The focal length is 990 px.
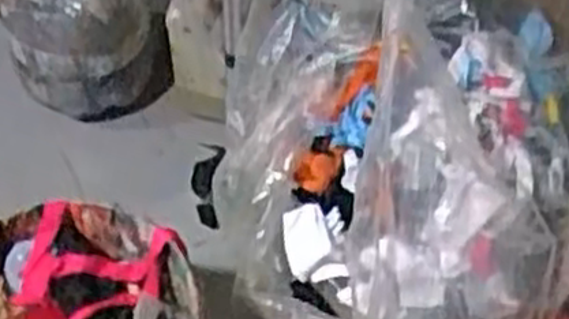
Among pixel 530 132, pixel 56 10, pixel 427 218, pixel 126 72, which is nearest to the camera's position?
pixel 427 218

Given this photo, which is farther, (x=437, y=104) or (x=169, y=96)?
(x=169, y=96)

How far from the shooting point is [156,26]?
1.563 meters

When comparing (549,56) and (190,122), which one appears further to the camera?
(190,122)

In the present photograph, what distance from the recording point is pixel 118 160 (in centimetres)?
182.2

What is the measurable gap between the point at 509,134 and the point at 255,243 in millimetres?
383

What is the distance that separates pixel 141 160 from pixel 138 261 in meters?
0.568

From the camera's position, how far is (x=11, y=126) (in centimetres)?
187.4

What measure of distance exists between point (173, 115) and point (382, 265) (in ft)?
1.889

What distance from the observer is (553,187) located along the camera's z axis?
122.7 cm

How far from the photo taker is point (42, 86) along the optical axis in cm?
164.3

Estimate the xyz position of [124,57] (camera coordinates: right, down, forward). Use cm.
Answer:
(-25.6, -16.3, 158.6)

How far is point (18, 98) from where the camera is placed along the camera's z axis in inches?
72.77

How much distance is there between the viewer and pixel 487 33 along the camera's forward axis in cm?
125.1

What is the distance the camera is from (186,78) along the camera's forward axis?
63.99 inches

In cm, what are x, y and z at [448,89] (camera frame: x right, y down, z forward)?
(20.1, -8.6, 120.7)

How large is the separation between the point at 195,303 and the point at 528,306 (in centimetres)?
41.0

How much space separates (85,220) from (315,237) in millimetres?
303

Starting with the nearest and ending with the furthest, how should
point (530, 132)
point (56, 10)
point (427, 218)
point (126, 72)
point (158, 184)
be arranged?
point (427, 218) → point (530, 132) → point (56, 10) → point (126, 72) → point (158, 184)

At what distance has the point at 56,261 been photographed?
1227 mm

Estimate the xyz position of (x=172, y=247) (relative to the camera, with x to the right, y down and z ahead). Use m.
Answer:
(-0.133, 0.105, 1.179)

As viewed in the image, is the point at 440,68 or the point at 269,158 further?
the point at 269,158

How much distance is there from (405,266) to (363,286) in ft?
0.227
